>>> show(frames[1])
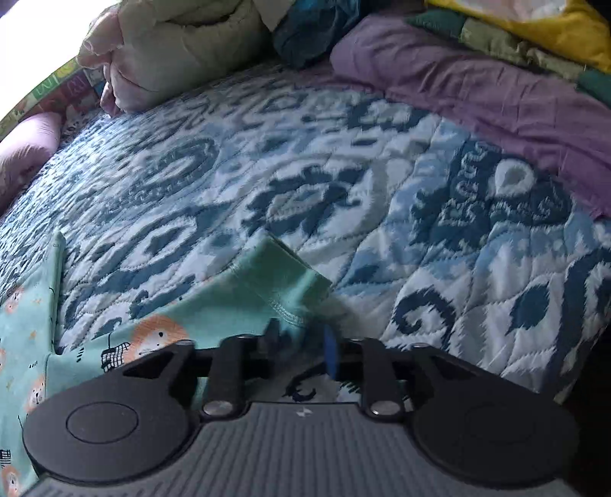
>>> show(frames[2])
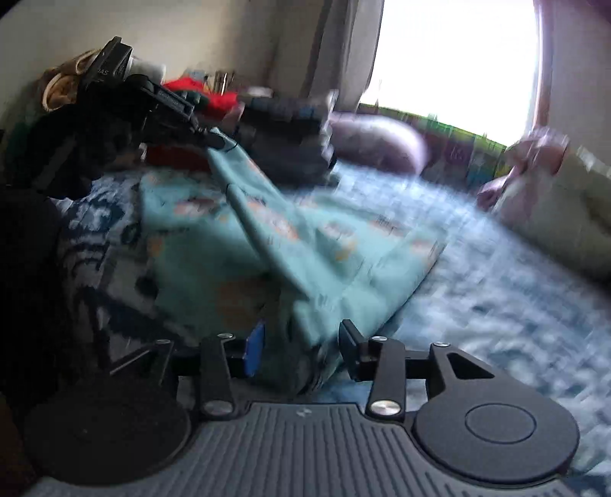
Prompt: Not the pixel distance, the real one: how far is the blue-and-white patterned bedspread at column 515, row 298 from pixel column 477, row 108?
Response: ~168.5 centimetres

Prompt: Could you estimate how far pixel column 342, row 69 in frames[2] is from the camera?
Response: ~170.1 centimetres

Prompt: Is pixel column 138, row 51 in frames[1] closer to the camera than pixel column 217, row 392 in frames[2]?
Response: no

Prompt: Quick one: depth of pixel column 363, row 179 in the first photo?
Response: ~24.9 centimetres

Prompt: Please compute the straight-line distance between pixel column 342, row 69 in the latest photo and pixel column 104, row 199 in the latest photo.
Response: ~192.9 centimetres

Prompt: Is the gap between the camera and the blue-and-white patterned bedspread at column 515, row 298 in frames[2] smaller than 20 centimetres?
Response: no

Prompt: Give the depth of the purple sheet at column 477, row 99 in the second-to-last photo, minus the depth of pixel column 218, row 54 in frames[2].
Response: -144.5 centimetres

